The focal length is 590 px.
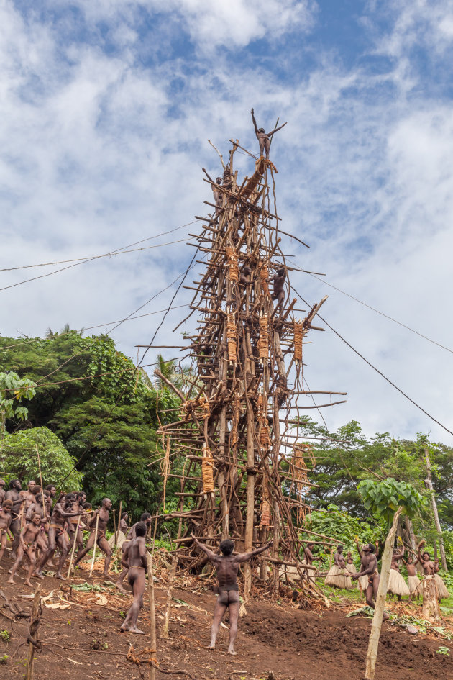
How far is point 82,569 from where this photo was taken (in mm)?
12359

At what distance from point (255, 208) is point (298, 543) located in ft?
27.3

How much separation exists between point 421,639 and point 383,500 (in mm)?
4922

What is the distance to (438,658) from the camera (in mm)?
9016

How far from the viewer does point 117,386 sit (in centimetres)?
2445

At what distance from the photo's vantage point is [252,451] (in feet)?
41.4

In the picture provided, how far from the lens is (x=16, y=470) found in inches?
687

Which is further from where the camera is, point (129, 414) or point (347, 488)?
point (347, 488)

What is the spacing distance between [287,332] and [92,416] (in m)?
10.1

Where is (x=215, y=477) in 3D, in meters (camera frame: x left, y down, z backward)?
(0.25, 3.06, -13.22)

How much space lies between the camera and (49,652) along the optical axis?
6.58m

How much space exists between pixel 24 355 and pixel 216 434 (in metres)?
11.7

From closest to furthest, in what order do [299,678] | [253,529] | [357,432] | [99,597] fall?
[299,678]
[99,597]
[253,529]
[357,432]

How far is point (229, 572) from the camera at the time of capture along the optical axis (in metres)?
8.26

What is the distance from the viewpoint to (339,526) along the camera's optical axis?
2114 cm

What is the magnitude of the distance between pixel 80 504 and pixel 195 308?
539 cm

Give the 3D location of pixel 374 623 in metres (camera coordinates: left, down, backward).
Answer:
(-1.71, 3.27, -6.86)

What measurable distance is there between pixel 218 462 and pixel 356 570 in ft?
30.6

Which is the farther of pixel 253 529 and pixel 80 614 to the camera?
pixel 253 529

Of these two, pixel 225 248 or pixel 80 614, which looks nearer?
pixel 80 614

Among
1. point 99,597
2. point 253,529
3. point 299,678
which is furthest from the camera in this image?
point 253,529

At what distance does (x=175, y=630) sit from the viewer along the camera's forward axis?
28.1 ft

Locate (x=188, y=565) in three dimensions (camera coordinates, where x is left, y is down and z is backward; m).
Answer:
(0.81, 4.83, -12.75)
